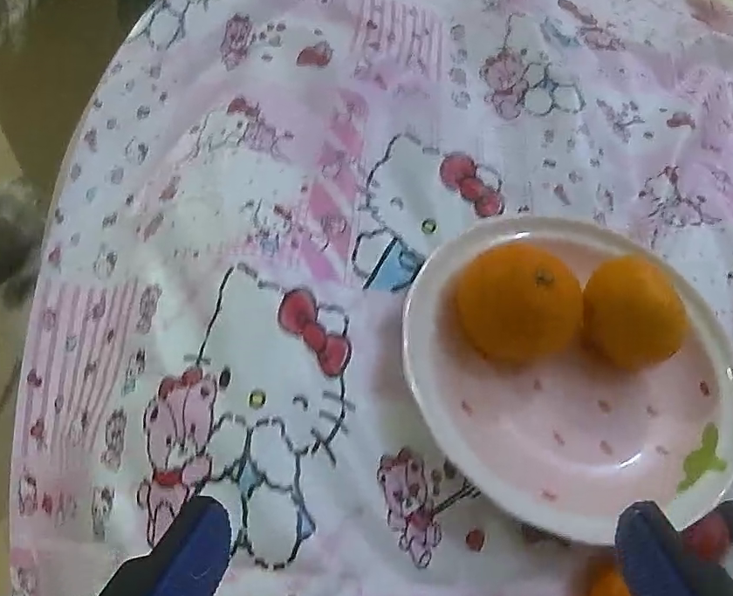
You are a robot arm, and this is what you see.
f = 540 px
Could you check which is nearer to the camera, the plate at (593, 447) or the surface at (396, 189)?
The plate at (593, 447)
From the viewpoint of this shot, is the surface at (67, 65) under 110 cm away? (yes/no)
Yes
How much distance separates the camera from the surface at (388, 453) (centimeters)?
Approx. 23.4 cm
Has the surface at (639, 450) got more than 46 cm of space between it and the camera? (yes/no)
No
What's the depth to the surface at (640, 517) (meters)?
Approx. 0.086 m
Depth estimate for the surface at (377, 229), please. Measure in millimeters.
Approx. 308 mm
